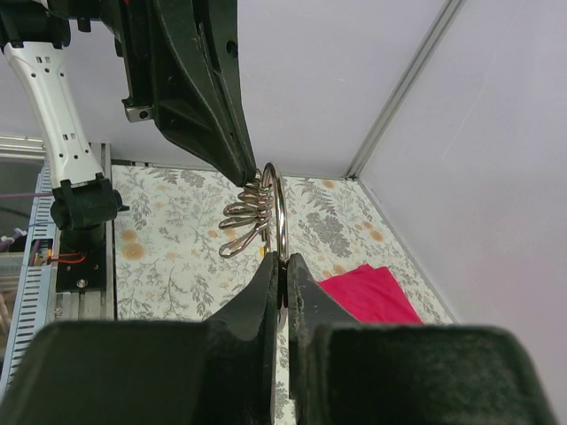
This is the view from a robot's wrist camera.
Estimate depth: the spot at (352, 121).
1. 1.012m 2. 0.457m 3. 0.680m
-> 1
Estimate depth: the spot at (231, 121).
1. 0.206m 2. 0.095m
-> 1
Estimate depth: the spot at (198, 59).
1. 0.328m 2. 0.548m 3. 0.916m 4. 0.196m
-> 4
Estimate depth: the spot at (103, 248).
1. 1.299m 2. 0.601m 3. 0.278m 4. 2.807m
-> 2
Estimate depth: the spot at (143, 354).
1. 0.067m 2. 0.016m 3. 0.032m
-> 3
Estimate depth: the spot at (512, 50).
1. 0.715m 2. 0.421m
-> 1
